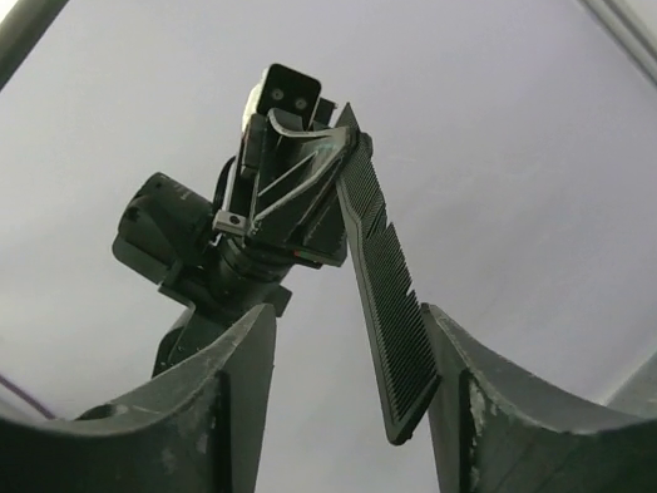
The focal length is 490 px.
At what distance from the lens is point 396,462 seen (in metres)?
0.805

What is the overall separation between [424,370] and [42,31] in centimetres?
71.3

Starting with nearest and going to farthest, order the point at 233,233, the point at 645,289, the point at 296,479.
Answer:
the point at 233,233 < the point at 645,289 < the point at 296,479

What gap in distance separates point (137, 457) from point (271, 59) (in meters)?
0.665

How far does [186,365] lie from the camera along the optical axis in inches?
3.92

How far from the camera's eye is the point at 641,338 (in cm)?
74.0

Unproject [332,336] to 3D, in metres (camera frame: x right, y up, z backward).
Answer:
(0.007, -0.137, -0.749)

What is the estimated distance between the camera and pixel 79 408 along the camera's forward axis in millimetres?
771

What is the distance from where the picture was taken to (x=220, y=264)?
0.354m

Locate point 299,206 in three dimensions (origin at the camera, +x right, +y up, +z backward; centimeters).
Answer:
(-1.5, 2.1, -25.4)

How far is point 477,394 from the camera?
8.2 centimetres

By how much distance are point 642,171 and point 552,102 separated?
0.176m

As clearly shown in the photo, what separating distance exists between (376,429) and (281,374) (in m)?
0.182

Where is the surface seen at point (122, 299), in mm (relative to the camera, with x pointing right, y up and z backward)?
(-301, -77, -732)

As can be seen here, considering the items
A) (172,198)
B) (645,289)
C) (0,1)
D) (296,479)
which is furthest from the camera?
(296,479)

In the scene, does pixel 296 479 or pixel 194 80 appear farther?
pixel 296 479

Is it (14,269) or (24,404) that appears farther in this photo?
(24,404)

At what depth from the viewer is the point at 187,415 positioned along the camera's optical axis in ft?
0.238

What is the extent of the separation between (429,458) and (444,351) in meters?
0.782

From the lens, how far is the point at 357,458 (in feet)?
2.629

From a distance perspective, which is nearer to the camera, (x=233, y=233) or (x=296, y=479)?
(x=233, y=233)

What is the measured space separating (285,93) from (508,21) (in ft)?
1.446

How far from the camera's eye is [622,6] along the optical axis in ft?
2.045
